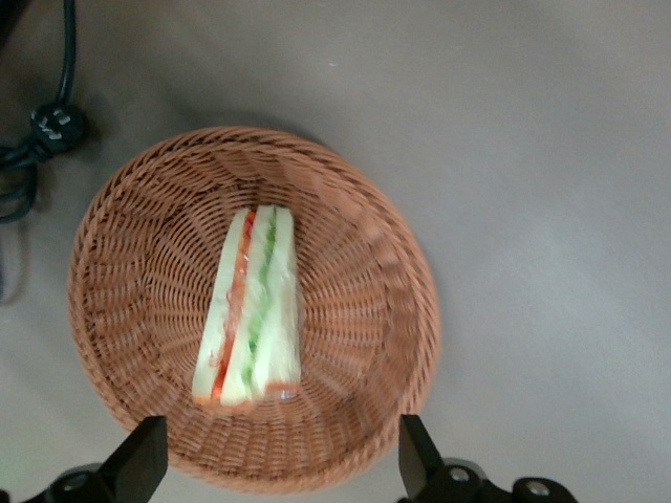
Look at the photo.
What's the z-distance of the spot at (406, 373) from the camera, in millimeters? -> 301 millimeters
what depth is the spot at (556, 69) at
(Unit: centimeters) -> 28.9 centimeters
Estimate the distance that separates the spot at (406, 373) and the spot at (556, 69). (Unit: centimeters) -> 24.5 centimeters
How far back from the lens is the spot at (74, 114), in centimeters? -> 32.7 centimeters
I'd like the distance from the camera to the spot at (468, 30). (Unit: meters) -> 0.291 meters
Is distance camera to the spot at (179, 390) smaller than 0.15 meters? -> Nope
